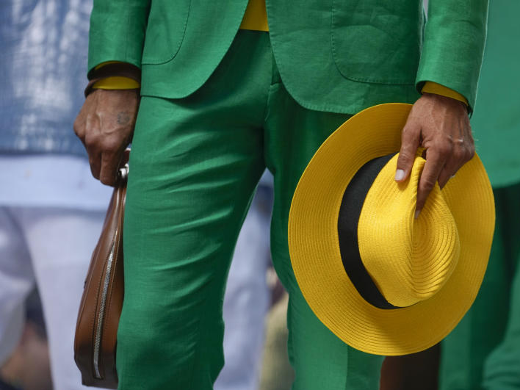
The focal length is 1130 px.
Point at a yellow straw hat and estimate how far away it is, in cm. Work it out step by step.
Location: (385, 239)
Opposite edges: (352, 116), (419, 349)
Size in the image = √((419 − 352)² + (349 − 116)²) = 242 px
Physical size ≈ 33.0 cm
Depth = focal length × physical size ÷ size in the image = 1130 × 33.0 ÷ 242 = 154.1 cm
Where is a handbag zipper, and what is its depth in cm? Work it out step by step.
Location: (103, 300)
Opposite edges: (96, 377), (118, 197)
Size in the image = √((118 − 96)² + (377 − 197)²) = 181 px
Physical size ≈ 25.2 cm
Depth = focal length × physical size ÷ size in the image = 1130 × 25.2 ÷ 181 = 157.3 cm
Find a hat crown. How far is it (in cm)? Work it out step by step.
Location: (406, 237)
Opposite edges: (393, 158), (416, 302)
Size in the image = √((416 − 393)² + (302 − 158)²) = 146 px
Physical size ≈ 19.3 cm
Depth = focal length × physical size ÷ size in the image = 1130 × 19.3 ÷ 146 = 149.4 cm
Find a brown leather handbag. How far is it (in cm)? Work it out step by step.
Location: (102, 297)
Opposite edges: (91, 385), (126, 165)
Size in the image = √((126 − 91)² + (385 − 165)²) = 223 px
Physical size ≈ 31.3 cm
Depth = focal length × physical size ÷ size in the image = 1130 × 31.3 ÷ 223 = 158.6 cm
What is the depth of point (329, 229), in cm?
154.4
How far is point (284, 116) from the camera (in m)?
1.531
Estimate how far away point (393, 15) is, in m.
1.529
